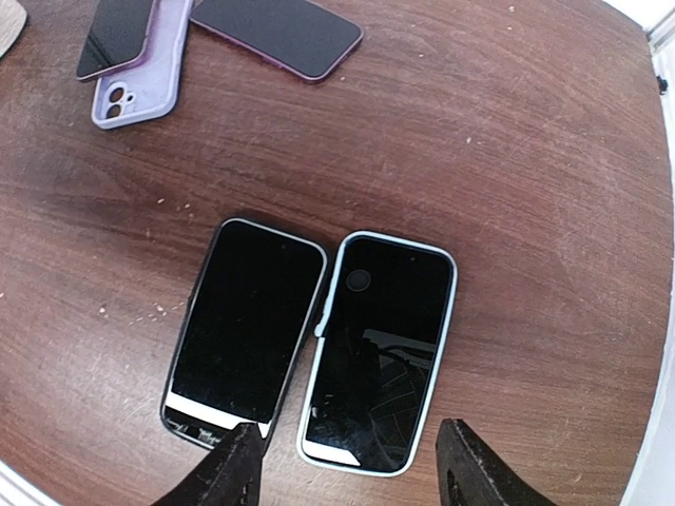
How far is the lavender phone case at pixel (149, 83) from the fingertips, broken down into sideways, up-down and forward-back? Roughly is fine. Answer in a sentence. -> Getting the fingertips onto the lavender phone case at pixel (149, 83) requires moving 16 centimeters to the left, 12 centimeters up and 21 centimeters forward.
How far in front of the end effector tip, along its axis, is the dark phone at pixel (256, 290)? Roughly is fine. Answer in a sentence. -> The forward distance from the fingertips along the approach axis to the dark phone at pixel (256, 290) is 12 centimeters.
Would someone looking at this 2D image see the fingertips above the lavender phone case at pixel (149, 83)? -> No.
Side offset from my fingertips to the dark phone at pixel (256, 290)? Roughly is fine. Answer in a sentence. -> The side offset from the fingertips to the dark phone at pixel (256, 290) works out to 5 centimeters to the left.
